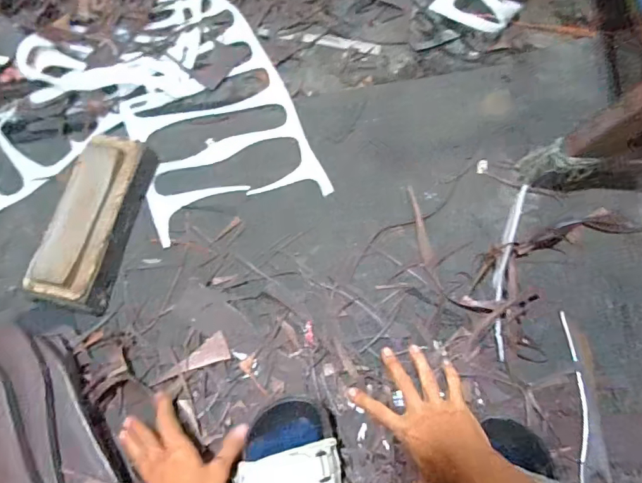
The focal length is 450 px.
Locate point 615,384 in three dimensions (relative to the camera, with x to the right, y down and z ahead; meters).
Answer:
(0.366, 0.177, 0.548)

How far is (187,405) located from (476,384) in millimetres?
358

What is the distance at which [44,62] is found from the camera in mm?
725

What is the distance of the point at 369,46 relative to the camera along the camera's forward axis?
29.90 inches

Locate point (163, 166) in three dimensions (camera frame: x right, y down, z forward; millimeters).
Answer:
(-240, -115, 685)

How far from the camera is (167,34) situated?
759mm

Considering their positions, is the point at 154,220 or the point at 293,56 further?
the point at 293,56

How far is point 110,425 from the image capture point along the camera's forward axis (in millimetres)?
569

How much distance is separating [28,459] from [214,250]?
0.305m

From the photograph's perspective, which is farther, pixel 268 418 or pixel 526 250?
pixel 526 250

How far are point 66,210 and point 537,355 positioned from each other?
2.086ft

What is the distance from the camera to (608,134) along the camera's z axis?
1.692 feet

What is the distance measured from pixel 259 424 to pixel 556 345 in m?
0.381

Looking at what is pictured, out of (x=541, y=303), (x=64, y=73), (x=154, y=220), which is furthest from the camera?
(x=64, y=73)

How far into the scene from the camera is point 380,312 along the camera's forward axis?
0.590 m

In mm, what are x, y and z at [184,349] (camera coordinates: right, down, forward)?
(-176, 139, 588)

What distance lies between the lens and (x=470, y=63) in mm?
732

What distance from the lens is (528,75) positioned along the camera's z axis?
71.6 centimetres

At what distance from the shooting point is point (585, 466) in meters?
0.513

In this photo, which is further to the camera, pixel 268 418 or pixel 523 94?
pixel 523 94

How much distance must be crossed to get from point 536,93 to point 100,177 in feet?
2.206

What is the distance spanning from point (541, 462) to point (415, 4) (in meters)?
0.733

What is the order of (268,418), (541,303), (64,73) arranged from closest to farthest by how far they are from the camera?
(268,418)
(541,303)
(64,73)
